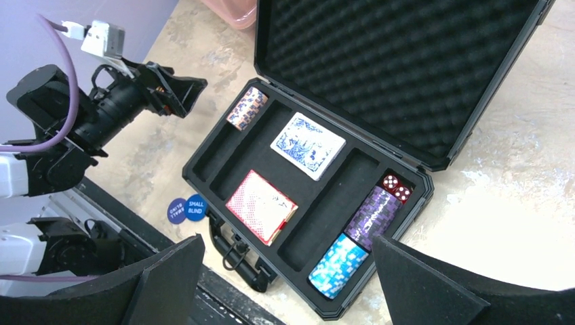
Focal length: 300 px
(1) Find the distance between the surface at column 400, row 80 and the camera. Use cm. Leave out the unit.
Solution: 34.4
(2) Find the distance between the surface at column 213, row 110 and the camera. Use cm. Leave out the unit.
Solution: 58.1
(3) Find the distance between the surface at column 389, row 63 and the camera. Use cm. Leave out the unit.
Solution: 34.6
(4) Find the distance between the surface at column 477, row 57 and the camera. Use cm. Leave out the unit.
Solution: 28.1
